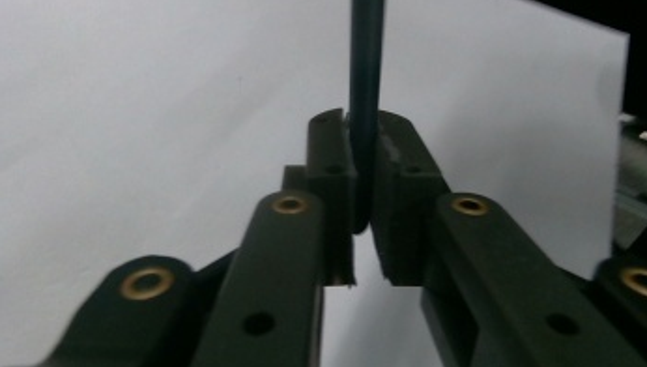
camera-to-surface at (597,220) minus camera-to-surface at (189,298)?
[A] 68.4 cm
[B] 33.4 cm
[C] 7.9 cm
[D] 16.3 cm
[D] 16.3 cm
Need the closer of the surface at (262,58) and the surface at (601,352) to the camera.
[A] the surface at (262,58)
[B] the surface at (601,352)
[B] the surface at (601,352)
From where the camera is, is the surface at (75,173) the more distant one compared to the surface at (442,96)?
[A] No
[B] Yes
[A] No
How far is the surface at (442,96) from the surface at (75,173)?
[A] 22.2 cm
[B] 36.1 cm
[A] 22.2 cm
From the camera, how far is the surface at (81,19)?
[A] 4.8 cm
[B] 8.6 cm
[C] 15.3 cm
[D] 27.2 cm
[D] 27.2 cm
need distance the surface at (597,220) to the surface at (81,19)
[A] 34.5 cm
[B] 123.8 cm
[C] 65.4 cm
[D] 234.6 cm
[A] 34.5 cm
